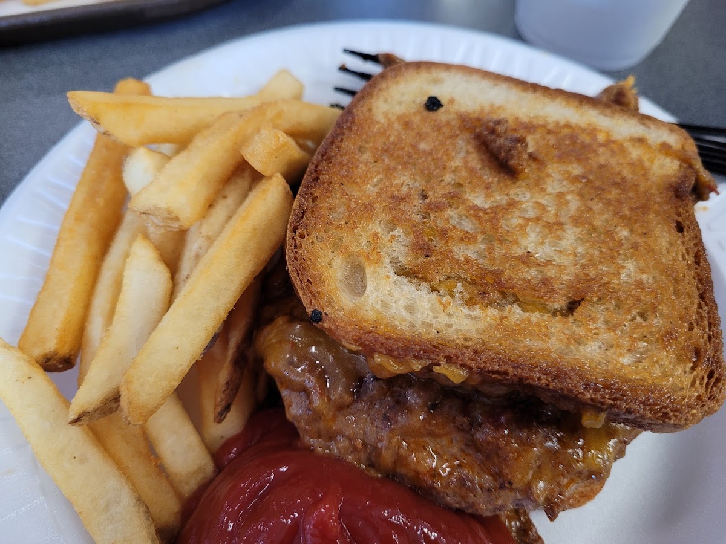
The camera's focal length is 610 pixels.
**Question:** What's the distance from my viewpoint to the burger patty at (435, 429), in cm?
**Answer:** 16.8 cm

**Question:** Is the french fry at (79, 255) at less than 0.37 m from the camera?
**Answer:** yes

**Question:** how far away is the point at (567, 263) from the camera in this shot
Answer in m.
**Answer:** 0.168 m

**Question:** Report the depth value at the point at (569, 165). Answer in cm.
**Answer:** 18.5 cm

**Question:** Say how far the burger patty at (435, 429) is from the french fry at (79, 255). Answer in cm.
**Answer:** 11.2 cm

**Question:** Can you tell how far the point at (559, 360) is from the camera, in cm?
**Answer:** 15.4 cm

